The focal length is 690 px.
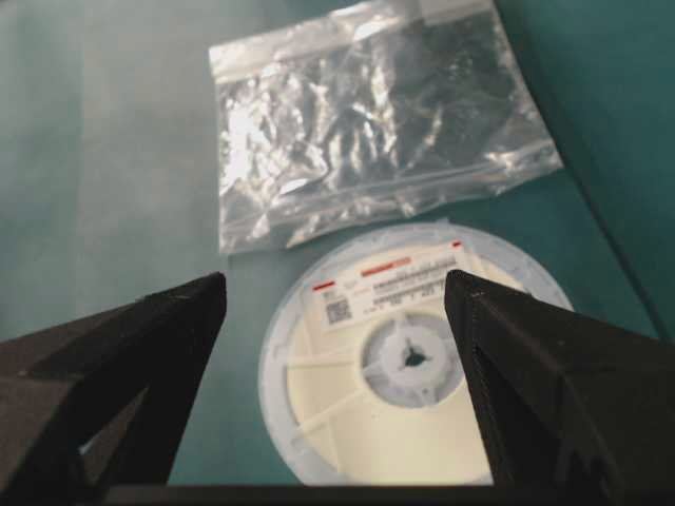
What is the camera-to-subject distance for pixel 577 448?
0.260 ft

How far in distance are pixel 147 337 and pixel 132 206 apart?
0.405 meters

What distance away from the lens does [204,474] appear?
380 mm

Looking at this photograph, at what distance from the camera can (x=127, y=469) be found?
0.118 m

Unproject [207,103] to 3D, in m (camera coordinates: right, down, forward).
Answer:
(-0.099, -0.126, 0.540)

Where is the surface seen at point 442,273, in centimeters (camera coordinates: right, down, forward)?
(6.5, 0.6, 41.0)

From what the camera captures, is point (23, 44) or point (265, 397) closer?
point (265, 397)

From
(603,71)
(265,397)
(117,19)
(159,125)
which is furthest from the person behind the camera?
(117,19)

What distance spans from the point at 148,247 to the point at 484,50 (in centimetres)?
27.9

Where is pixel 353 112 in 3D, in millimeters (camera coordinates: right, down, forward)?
(15, -109, 494)

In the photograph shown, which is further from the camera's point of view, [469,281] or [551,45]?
[551,45]

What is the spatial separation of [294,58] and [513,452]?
1.544ft

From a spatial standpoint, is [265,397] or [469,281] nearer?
[469,281]

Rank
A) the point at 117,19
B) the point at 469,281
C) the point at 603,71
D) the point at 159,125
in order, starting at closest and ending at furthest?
the point at 469,281
the point at 603,71
the point at 159,125
the point at 117,19

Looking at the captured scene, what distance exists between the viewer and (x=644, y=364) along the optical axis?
87 millimetres

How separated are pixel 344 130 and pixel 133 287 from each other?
18.2 centimetres

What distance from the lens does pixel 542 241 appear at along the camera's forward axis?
0.408m

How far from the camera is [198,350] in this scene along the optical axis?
141 millimetres

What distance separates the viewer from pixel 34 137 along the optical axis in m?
0.566

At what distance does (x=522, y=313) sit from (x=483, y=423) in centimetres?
2.7

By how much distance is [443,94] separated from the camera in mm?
484

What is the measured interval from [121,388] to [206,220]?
377mm

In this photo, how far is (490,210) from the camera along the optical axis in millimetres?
429
